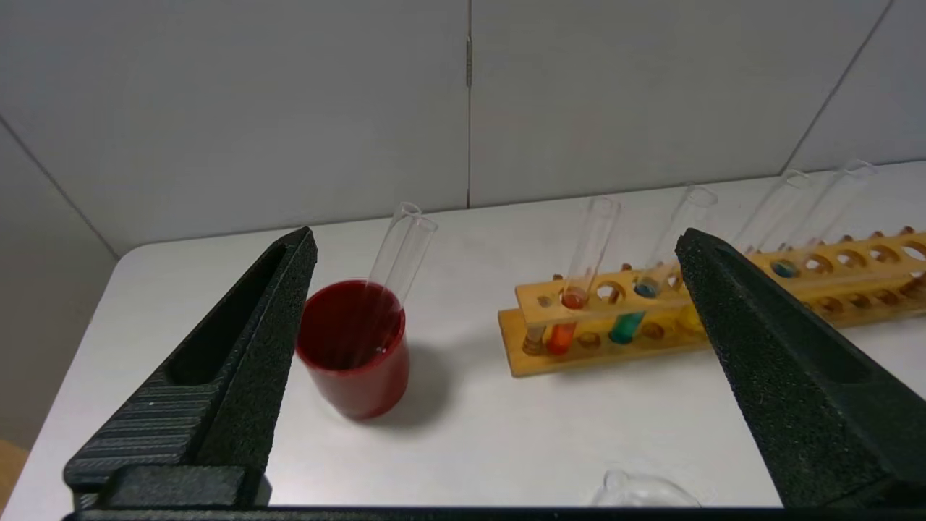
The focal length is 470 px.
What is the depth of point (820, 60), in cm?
47.6
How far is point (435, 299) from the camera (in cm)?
46.7
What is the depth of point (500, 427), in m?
0.382
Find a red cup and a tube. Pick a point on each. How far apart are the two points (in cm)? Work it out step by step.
Red cup: at (362, 389), depth ≈ 34.1 cm
Tube: at (692, 212), depth ≈ 52.6 cm
Difference across the image ≈ 36.7 cm
Depth difference = 52.6 - 34.1 = 18.5 cm
Straight-line distance = √(difference across the image² + depth difference²) = √(36.7² + 18.5²) = 41.1 cm
